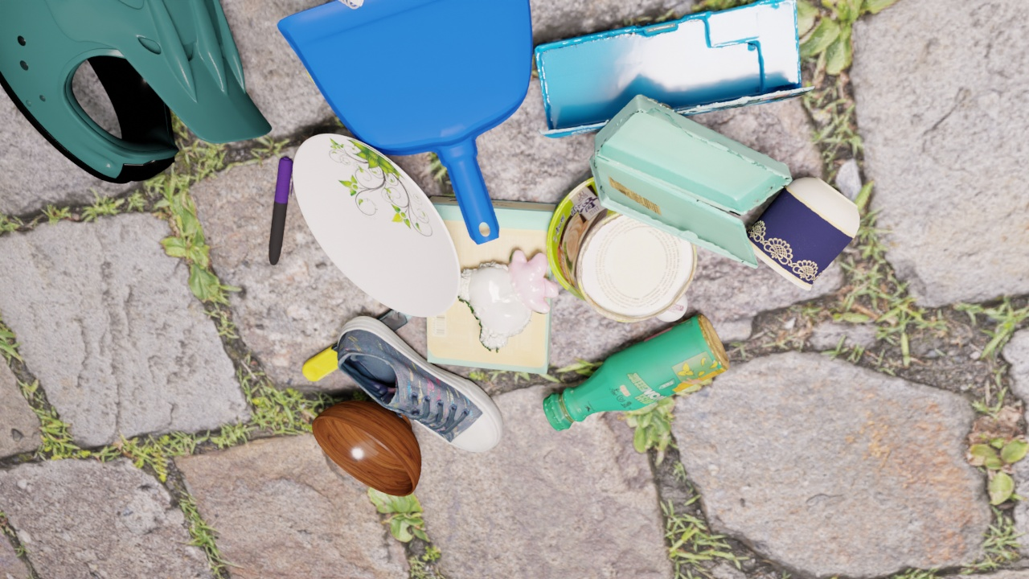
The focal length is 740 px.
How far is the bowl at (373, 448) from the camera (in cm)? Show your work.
Edges: (314, 419), (418, 483)
True size across the view: about 14.9 cm
Apparent size = sqrt((418 - 314)^2 + (483 - 419)^2) = 122 px
Depth = focal length * true size / apparent size = 740 * 14.9 / 122 = 90.4 cm
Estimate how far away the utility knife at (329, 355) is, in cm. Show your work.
Edges: (304, 376), (404, 314)
True size across the view: about 14.4 cm
Apparent size = sqrt((404 - 304)^2 + (376 - 314)^2) = 118 px
Depth = focal length * true size / apparent size = 740 * 14.4 / 118 = 90.3 cm
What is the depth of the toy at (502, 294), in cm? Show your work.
Edges: (459, 300), (547, 262)
True size across the view: about 10.1 cm
Apparent size = sqrt((547 - 459)^2 + (300 - 262)^2) = 96 px
Depth = focal length * true size / apparent size = 740 * 10.1 / 96 = 77.9 cm
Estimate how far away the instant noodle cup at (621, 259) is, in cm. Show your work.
Edges: (551, 217), (686, 307)
True size across the view: about 16.3 cm
Apparent size = sqrt((686 - 551)^2 + (307 - 217)^2) = 162 px
Depth = focal length * true size / apparent size = 740 * 16.3 / 162 = 74.5 cm
